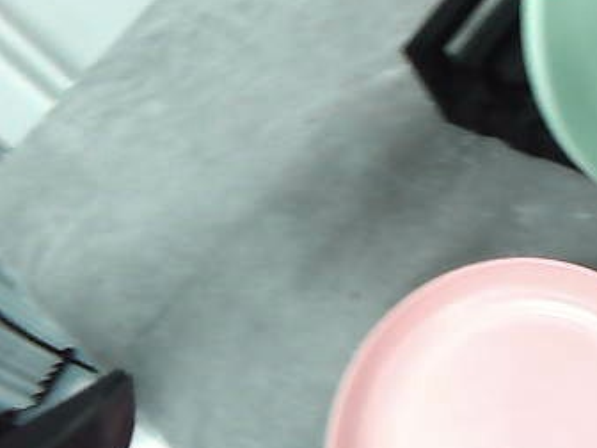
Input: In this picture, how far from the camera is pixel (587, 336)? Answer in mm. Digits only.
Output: 418
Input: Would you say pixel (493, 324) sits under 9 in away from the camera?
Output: no
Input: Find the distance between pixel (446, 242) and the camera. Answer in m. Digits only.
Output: 0.520
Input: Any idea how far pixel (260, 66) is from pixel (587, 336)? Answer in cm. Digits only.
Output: 42.2
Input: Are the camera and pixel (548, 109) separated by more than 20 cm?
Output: yes
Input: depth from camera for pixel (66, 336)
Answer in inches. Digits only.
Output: 26.3
